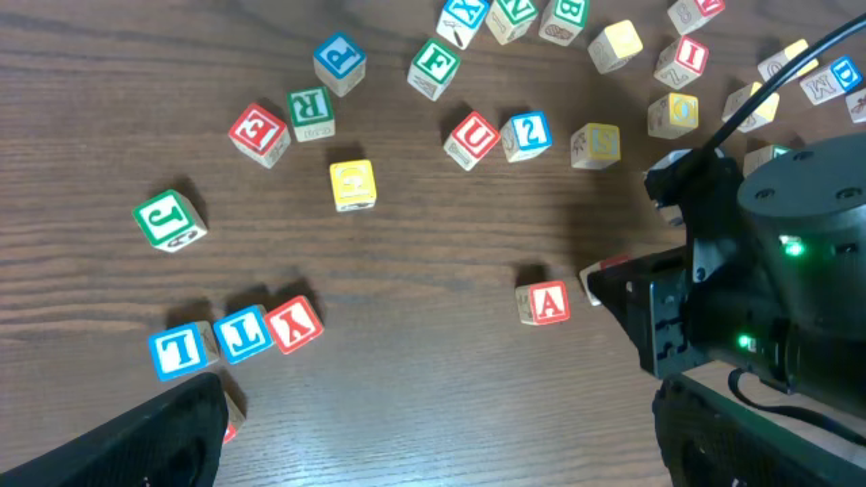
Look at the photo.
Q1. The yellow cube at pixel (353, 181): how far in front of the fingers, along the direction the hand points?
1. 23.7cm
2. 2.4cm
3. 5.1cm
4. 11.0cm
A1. 1

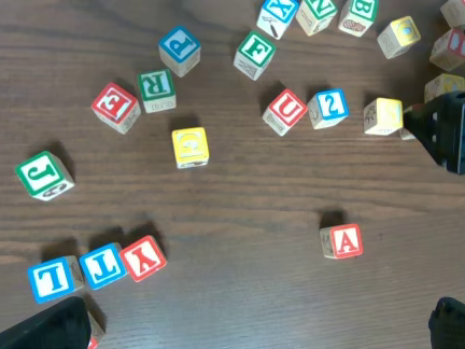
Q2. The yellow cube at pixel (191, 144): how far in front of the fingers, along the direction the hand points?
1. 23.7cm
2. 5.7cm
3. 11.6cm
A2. 1

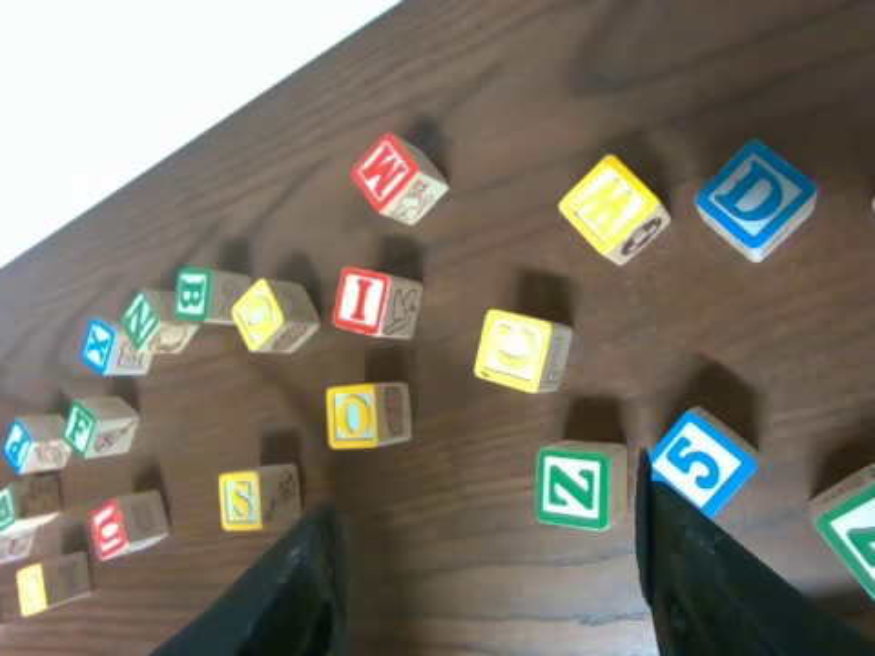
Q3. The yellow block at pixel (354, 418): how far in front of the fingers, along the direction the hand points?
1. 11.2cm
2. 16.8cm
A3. 2

